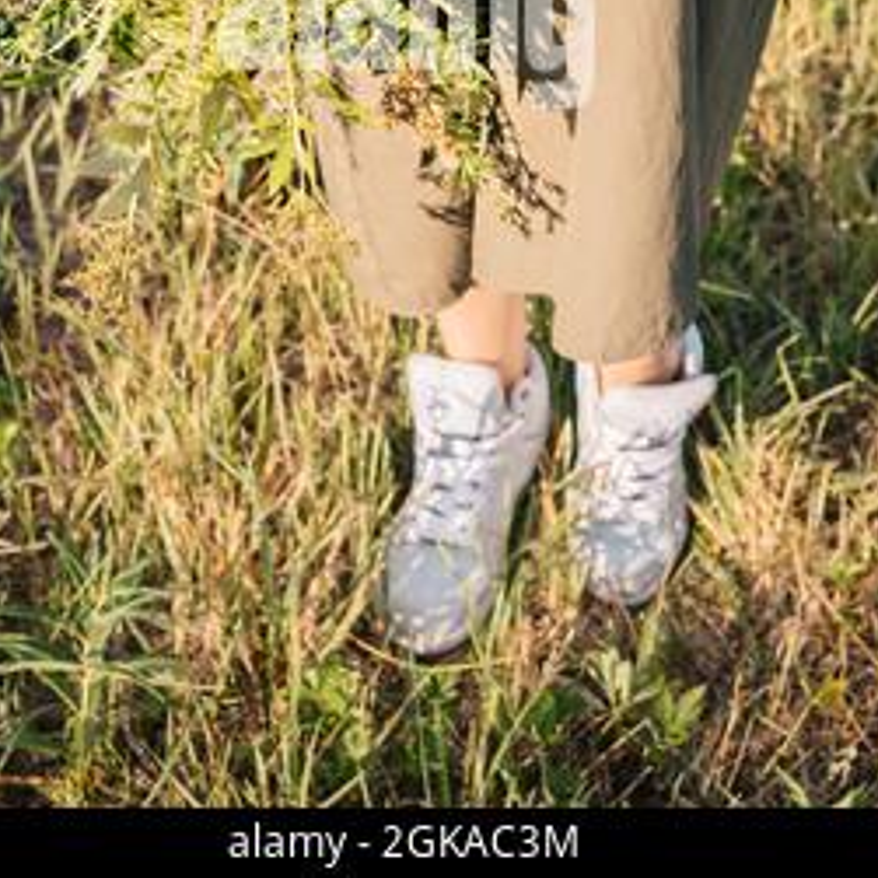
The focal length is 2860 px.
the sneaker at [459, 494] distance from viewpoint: 192 cm
